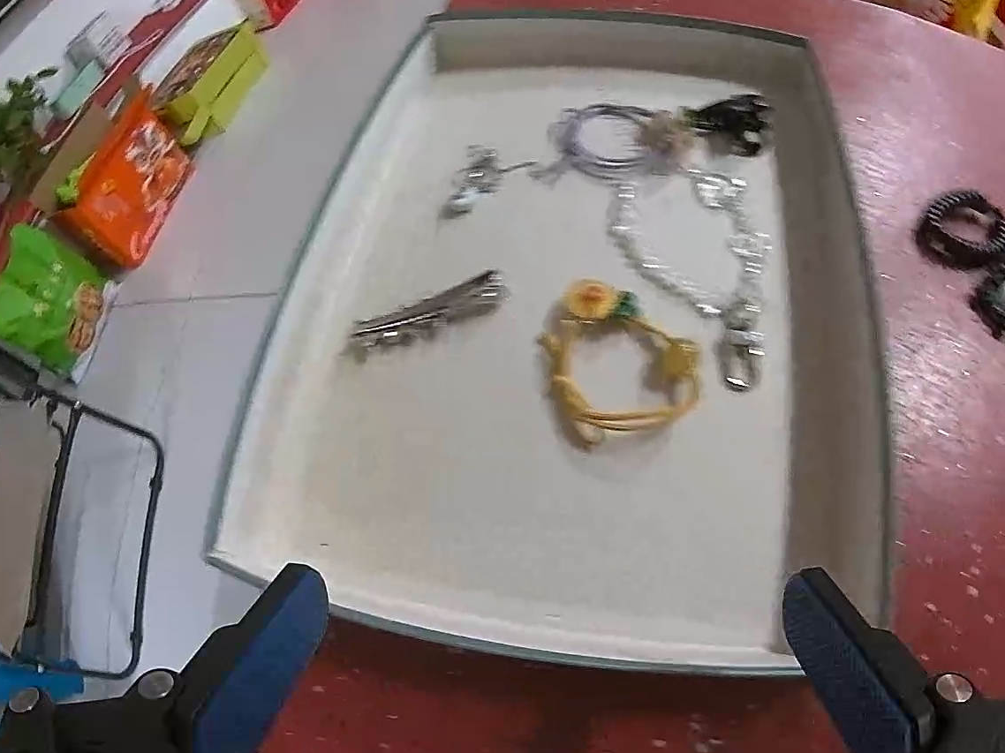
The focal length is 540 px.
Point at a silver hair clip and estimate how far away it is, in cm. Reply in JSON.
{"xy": [427, 322], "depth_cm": 20.3}
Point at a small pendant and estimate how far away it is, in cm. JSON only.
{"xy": [472, 190], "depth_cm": 22.1}
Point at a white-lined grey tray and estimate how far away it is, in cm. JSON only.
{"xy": [865, 304], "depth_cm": 16.6}
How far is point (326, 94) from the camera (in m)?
1.153
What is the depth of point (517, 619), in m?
0.165
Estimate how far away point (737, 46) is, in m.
0.229
